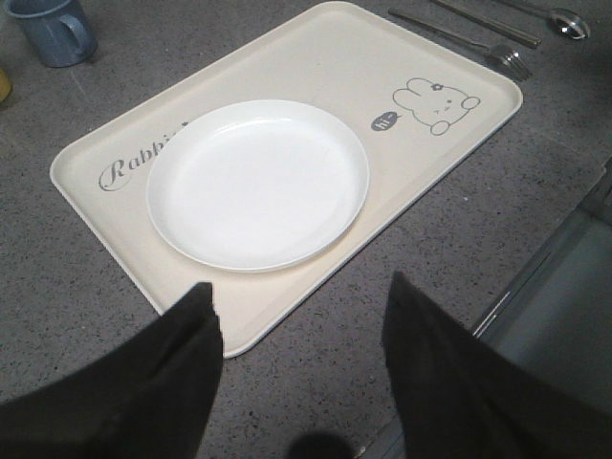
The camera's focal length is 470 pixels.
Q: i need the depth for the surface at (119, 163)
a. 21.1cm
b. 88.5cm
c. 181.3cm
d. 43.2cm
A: d
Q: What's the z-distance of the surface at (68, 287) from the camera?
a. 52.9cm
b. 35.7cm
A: b
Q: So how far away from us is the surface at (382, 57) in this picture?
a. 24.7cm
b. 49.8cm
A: b
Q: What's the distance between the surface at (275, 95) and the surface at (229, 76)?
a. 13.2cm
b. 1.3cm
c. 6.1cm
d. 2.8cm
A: c
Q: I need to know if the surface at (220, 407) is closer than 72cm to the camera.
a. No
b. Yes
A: b
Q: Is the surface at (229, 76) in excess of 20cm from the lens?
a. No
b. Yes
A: b
